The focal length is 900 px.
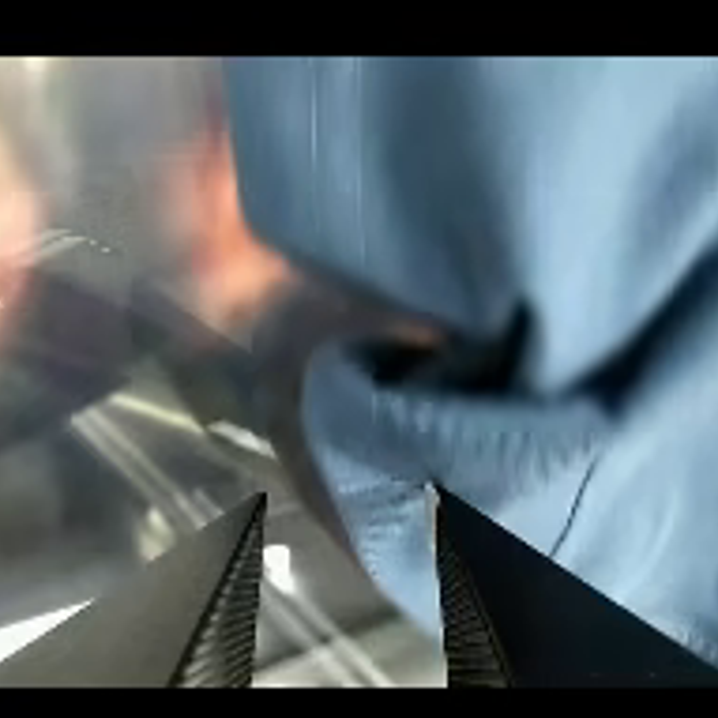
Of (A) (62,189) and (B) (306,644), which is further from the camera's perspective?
(B) (306,644)

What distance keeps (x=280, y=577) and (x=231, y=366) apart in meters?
0.061

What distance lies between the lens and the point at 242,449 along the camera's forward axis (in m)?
0.203

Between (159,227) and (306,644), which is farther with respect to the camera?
(306,644)

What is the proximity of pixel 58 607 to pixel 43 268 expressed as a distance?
0.244 feet

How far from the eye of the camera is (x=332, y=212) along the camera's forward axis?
0.635 ft

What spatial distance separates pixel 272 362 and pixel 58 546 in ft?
0.195

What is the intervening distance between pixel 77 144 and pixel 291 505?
99 millimetres

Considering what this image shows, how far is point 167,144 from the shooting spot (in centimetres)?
16.8

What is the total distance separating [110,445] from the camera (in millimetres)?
184

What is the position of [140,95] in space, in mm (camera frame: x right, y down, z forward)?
(-39, -47, 162)

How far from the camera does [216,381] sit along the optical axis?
19.2cm

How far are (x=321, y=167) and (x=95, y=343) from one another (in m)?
0.058

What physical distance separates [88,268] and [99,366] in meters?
0.020

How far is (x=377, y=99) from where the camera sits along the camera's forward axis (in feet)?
0.621

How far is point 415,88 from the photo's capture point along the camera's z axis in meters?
0.191

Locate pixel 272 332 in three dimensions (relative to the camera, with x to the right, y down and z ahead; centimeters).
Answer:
(-1.9, -0.6, 19.6)

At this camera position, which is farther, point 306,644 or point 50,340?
point 306,644

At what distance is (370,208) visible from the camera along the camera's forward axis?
19.8 cm

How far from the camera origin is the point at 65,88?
0.154 meters

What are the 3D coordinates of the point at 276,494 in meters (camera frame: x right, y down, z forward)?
(-0.020, 0.032, 0.213)
